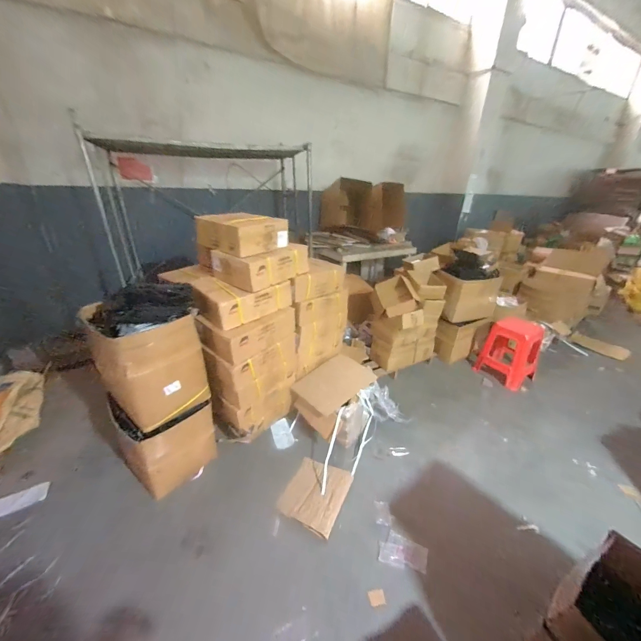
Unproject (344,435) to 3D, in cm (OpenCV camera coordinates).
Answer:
(15.1, 73.5, 182.3)

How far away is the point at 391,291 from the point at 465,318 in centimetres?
74.2

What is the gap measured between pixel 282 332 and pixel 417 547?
1.266m

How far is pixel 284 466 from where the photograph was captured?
1809 mm

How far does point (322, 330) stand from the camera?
1.947 metres

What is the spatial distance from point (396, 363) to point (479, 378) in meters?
0.727

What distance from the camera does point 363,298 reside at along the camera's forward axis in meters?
2.770

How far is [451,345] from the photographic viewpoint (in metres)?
2.624

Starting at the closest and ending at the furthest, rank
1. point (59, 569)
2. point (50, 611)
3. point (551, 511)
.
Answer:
1. point (50, 611)
2. point (59, 569)
3. point (551, 511)

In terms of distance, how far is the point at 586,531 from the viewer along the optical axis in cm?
136.5

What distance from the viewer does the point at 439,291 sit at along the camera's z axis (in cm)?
244.7

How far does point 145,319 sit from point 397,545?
1577 mm

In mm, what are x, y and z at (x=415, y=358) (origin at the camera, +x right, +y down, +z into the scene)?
(871, 349, 2598)

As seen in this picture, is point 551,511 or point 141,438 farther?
point 551,511

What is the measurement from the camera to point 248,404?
5.431ft

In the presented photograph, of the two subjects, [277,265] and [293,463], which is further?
[293,463]

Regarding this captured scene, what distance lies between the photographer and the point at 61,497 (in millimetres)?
1498

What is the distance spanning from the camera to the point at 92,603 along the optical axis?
113.0 centimetres

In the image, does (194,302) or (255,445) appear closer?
(194,302)

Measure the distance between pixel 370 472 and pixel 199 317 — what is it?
1332 millimetres

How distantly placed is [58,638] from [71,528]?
1.392ft

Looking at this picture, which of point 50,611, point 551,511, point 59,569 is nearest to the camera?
point 50,611

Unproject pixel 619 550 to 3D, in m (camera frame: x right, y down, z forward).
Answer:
(1.052, 0.809, 1.002)
